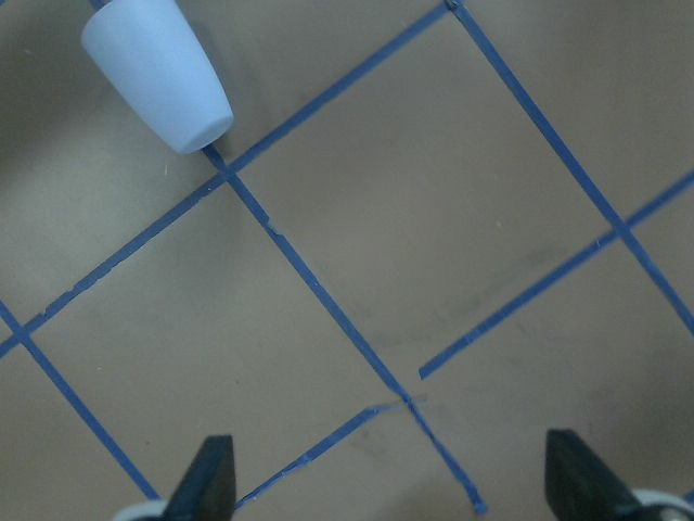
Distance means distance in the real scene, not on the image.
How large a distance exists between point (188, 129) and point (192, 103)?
0.77 inches

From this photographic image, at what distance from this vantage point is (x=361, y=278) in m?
0.439

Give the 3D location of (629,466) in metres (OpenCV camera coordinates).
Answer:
(0.249, 0.181, 0.444)

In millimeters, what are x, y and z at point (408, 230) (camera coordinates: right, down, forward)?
(52, -27, 436)

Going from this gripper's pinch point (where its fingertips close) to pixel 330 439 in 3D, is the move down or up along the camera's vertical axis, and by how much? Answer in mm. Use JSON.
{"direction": "down", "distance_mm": 100}

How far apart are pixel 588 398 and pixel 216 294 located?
0.339m

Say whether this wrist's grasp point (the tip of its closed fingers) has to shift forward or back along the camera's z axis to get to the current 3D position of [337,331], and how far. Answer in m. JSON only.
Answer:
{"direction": "forward", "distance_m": 0.282}

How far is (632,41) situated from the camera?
0.421m

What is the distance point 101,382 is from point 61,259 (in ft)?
0.377

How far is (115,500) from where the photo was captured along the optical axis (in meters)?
0.458

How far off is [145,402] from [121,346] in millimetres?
54

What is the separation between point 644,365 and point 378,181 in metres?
0.282

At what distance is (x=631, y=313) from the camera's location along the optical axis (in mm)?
435

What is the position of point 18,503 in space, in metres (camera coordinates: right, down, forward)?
(-0.303, 0.221, 0.459)

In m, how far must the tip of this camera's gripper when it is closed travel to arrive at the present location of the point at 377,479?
0.321

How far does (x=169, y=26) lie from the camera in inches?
14.44

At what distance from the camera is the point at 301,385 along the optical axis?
446 mm

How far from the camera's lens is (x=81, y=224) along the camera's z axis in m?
0.442

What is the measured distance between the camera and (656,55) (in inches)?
16.58

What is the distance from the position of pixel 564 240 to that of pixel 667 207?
9.1 centimetres

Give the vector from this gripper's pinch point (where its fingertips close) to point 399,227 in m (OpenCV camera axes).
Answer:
(0.032, -0.088, 0.275)

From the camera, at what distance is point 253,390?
0.448m
